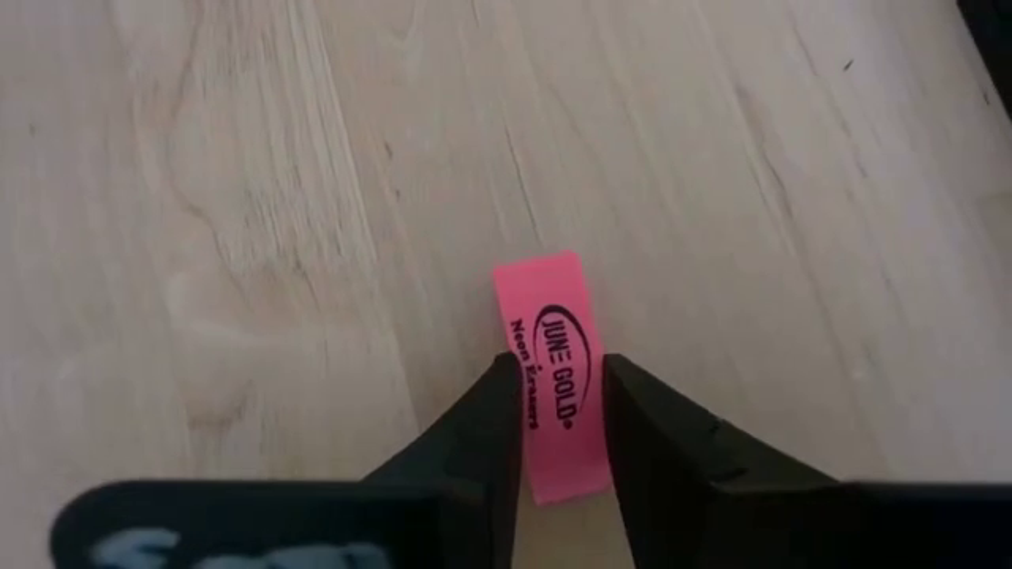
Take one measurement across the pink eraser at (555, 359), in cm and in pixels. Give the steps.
True span ≈ 4.8 cm
Edges: (539, 260), (579, 495)
Span in pixels = √((579 - 539)² + (495 - 260)²) = 238 px
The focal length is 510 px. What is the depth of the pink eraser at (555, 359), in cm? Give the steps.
Distance from the camera = focal length · true span / span in pixels = 510 · 4.8 / 238 = 10.3 cm
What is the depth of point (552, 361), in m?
0.10
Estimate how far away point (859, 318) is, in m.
0.11
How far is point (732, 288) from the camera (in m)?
0.11
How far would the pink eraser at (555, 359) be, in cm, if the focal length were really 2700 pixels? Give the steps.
Distance from the camera = focal length · true span / span in pixels = 2700 · 4.8 / 238 = 54.5 cm
